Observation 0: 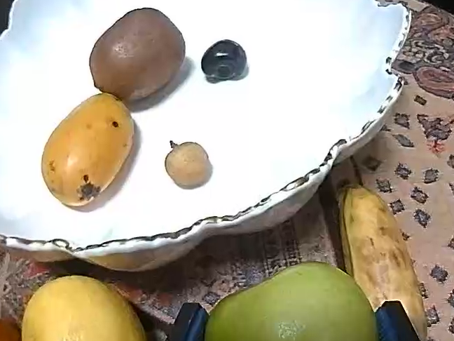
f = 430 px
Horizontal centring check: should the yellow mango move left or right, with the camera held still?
right

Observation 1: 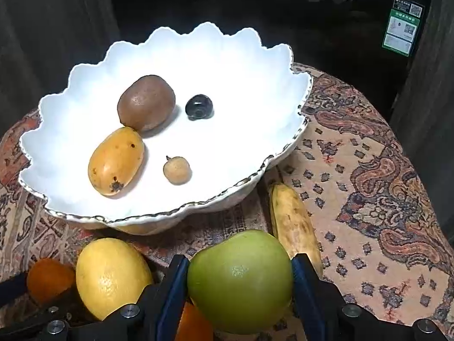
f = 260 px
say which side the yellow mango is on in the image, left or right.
left

